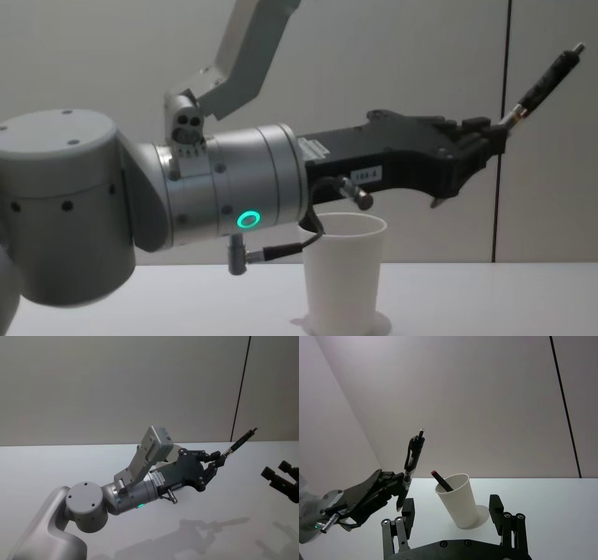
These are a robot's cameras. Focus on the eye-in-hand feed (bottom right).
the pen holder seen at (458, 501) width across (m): 0.07
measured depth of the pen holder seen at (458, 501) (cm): 42
